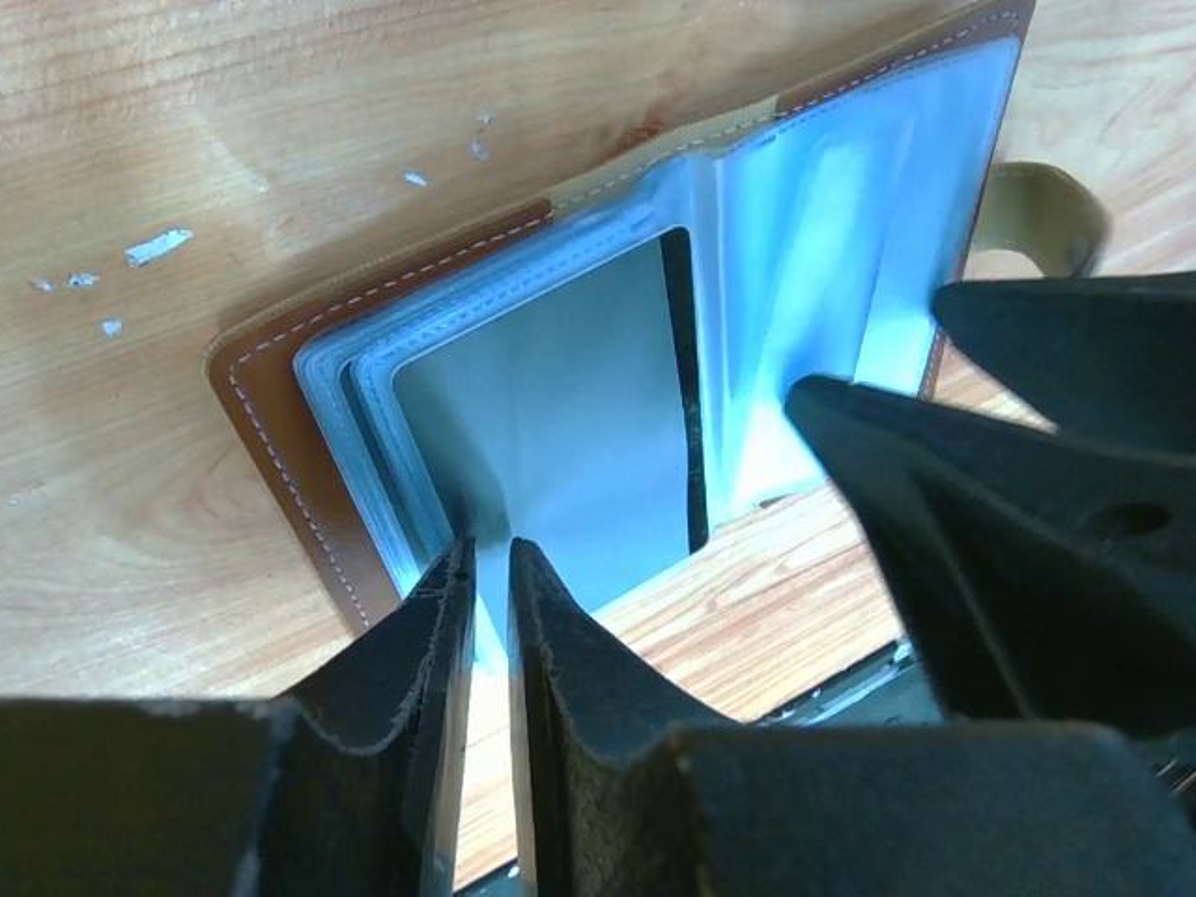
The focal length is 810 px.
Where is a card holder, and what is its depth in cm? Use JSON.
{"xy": [522, 384], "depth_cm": 13.6}
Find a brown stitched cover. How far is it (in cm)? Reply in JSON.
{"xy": [245, 363], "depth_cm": 12.1}
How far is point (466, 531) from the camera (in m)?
0.15
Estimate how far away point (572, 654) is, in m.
0.09
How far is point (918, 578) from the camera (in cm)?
15.3
